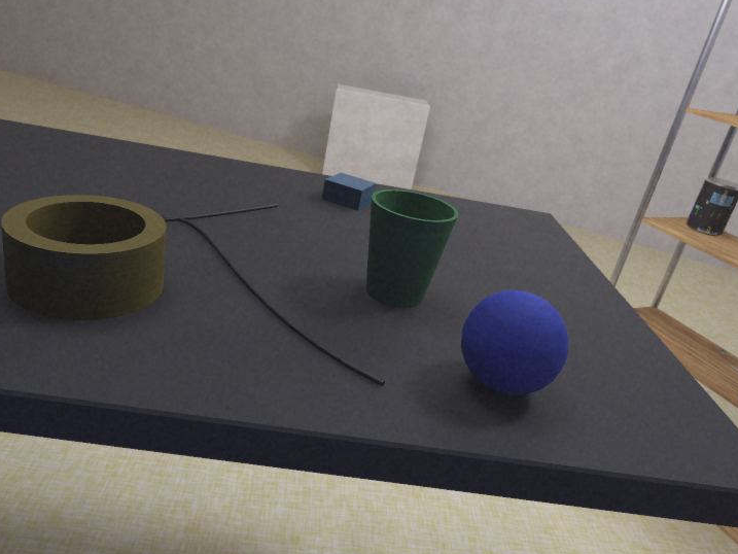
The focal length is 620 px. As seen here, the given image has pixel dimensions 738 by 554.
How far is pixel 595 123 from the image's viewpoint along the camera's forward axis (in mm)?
2717

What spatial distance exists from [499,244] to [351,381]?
0.341 metres

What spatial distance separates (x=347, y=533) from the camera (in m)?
1.043

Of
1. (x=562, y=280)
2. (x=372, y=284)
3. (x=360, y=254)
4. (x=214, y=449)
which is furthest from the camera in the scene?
(x=562, y=280)

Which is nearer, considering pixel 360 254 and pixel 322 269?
pixel 322 269

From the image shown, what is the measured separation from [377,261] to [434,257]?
0.045 m

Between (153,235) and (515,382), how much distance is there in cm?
25.9

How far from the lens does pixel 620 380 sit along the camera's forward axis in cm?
46.2

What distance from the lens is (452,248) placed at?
641mm

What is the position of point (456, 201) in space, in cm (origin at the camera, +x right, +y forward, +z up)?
(11.3, 79.7, 9.7)

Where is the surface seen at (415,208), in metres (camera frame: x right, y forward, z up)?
(0.039, 0.520, 0.058)

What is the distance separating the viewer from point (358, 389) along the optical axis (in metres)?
0.388

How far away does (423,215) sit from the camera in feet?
1.703

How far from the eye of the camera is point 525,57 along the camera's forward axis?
2.710 meters

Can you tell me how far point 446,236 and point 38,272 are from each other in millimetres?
285

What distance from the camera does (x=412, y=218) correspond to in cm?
45.6

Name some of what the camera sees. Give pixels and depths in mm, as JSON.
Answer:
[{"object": "cup", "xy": [406, 245], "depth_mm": 468}, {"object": "block", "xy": [348, 191], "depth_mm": 688}]

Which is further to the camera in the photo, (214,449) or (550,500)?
(550,500)
